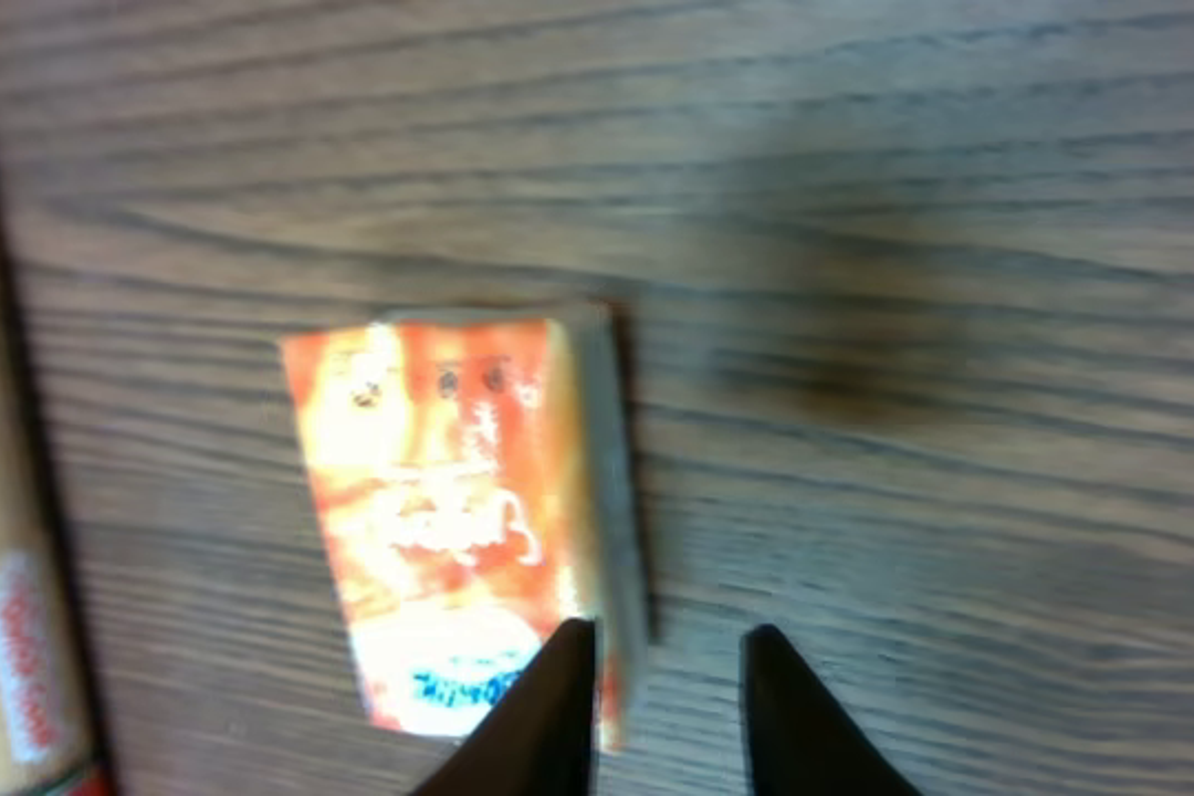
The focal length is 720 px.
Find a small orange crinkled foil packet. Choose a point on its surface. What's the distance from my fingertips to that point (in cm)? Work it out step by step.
Where the fingertips would meet: at (675, 658), depth ≈ 9.5 cm
Small orange crinkled foil packet: at (458, 416), depth ≈ 11.2 cm
Forward = object depth − fingertip depth = 11.2 − 9.5 = 1.7 cm
Right of the fingertips ≈ -3.4 cm
Down from the fingertips ≈ -3.1 cm
Distance = √(forward² + right² + down²) = √(1.7² + (-3.4)² + (-3.1)²) = 4.9 cm
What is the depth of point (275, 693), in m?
0.168
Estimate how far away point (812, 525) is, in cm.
13.2
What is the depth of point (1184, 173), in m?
0.108
